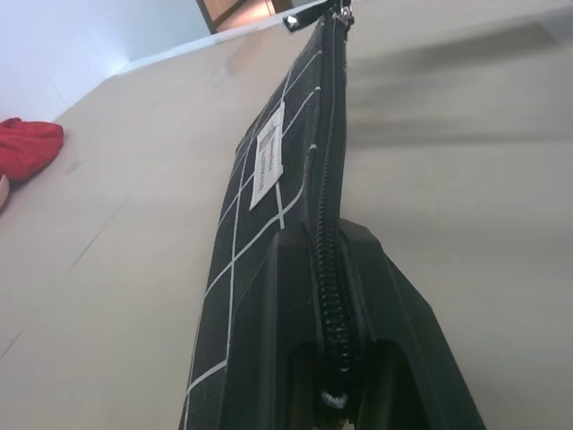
Q: The surface at (383, 124) vs the surface at (490, 210): is the first one nearer the camera? True or false?
A: False.
Q: Is the surface at (530, 388) nearer to the point the photo was taken from than the surface at (192, 260)? True or false?
A: True.
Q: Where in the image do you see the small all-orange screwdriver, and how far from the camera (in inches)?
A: Can't see any small all-orange screwdriver.
